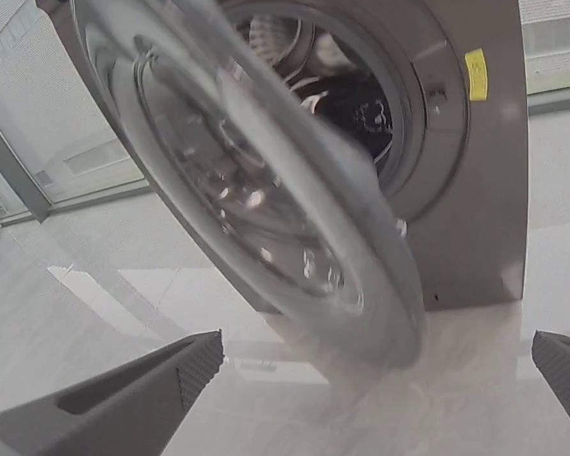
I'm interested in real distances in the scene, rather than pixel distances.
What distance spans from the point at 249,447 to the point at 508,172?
2.161 ft

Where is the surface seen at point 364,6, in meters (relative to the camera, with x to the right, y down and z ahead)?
(0.069, -0.215, 0.274)

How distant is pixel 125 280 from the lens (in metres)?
1.24

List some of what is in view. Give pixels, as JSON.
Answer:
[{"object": "door", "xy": [255, 162]}, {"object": "drum", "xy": [337, 104]}]

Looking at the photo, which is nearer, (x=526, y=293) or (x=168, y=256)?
(x=526, y=293)

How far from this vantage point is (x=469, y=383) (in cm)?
50.2

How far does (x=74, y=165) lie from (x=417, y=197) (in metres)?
2.16

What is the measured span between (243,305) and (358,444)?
45.8 cm

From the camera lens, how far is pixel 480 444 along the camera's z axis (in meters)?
0.43

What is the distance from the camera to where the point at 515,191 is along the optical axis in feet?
1.19

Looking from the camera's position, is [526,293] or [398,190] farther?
[526,293]

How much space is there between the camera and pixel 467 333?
56.3cm

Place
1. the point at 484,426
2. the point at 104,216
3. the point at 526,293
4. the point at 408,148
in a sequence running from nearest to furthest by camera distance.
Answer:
the point at 408,148 < the point at 484,426 < the point at 526,293 < the point at 104,216

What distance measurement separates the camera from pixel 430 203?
0.42 meters

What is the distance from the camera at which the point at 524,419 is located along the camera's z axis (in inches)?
16.23

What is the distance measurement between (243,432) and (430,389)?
1.215 ft

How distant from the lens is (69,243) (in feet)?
5.83

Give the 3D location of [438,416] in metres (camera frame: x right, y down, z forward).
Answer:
(0.236, 0.328, 0.493)
